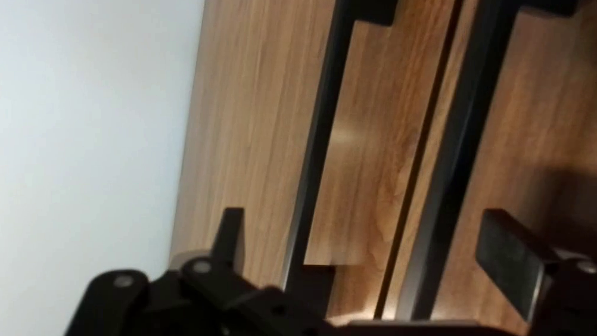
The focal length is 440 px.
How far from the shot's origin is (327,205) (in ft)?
0.963

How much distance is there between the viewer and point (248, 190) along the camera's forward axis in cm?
45.4

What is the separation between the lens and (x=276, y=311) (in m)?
0.090

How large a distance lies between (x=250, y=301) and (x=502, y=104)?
0.450 feet

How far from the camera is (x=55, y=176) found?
2.358 ft

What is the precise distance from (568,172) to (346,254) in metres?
0.139

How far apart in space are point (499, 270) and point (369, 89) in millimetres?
145

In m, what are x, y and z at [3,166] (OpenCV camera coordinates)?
(-0.478, -0.003, 0.686)

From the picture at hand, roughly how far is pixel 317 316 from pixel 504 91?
134mm

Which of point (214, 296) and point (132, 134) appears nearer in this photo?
point (214, 296)

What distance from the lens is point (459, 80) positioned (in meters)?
0.155

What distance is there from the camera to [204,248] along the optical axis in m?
0.587

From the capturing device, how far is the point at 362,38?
0.908 feet

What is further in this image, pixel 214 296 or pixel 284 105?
pixel 284 105

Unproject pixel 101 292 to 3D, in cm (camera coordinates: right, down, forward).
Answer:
(-4.6, 2.9, 10.0)

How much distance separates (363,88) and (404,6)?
5.2 centimetres

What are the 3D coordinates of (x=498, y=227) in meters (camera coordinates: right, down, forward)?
(0.066, 0.020, 0.148)

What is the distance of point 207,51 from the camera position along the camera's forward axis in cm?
67.7

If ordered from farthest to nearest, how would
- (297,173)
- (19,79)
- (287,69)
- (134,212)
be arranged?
(134,212), (19,79), (287,69), (297,173)

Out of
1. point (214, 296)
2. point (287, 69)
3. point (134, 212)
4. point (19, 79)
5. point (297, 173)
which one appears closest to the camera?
point (214, 296)

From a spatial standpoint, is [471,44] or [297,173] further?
[297,173]

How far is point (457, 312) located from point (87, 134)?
2.260ft

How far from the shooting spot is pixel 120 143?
0.743 metres
